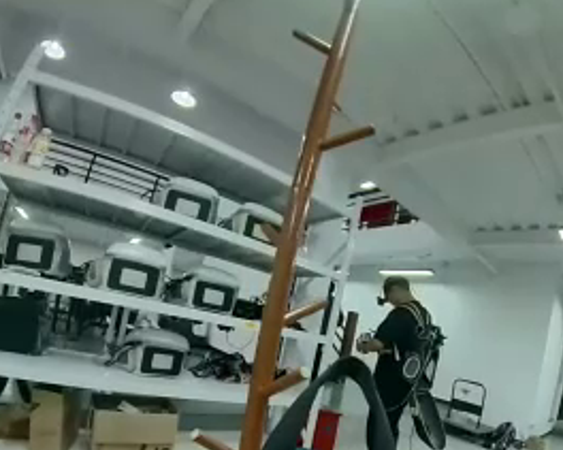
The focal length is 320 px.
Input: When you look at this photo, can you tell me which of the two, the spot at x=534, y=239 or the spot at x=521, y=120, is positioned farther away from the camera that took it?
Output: spot at x=534, y=239
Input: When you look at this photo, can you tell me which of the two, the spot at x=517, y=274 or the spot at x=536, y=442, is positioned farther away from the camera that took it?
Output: spot at x=517, y=274
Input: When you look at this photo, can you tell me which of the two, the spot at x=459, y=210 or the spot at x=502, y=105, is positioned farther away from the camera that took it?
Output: spot at x=459, y=210
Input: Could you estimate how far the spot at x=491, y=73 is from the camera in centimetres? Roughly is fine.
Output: 184
